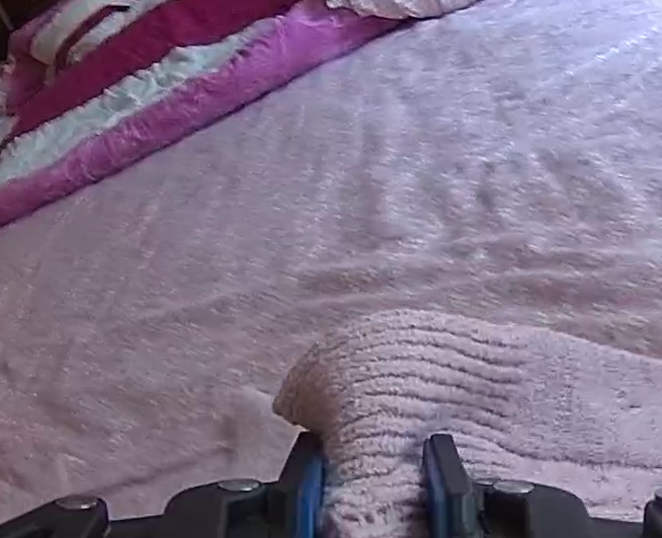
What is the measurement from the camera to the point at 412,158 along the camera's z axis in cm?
70.4

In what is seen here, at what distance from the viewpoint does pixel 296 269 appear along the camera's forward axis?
0.59m

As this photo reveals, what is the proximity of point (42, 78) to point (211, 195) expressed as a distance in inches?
50.38

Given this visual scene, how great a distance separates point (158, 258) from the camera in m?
0.79

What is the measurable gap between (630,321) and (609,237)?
0.301ft

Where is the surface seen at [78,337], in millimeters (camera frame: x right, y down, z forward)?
(-251, 67, 701)

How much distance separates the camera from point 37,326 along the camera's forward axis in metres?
0.79

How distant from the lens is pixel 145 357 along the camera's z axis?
582mm

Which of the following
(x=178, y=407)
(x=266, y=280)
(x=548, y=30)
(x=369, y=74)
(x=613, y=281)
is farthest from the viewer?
(x=369, y=74)

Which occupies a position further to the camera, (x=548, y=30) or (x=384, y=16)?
(x=384, y=16)

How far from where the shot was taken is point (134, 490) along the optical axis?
1.415 ft

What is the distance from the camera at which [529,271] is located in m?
0.45

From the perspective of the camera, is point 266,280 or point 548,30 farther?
point 548,30

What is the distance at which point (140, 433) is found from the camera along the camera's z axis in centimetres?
48.7

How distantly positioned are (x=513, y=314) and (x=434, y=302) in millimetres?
59

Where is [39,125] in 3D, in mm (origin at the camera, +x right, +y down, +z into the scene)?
(-739, -360, 1736)

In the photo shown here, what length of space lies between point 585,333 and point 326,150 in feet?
1.65

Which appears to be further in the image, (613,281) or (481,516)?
(613,281)

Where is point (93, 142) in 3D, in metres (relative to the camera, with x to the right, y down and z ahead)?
(-0.431, -0.228, 1.273)

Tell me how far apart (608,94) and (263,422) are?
1.496 feet

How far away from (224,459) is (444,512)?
0.33 meters

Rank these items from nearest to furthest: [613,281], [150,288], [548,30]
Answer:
[613,281]
[150,288]
[548,30]

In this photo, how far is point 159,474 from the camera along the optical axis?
17.01 inches
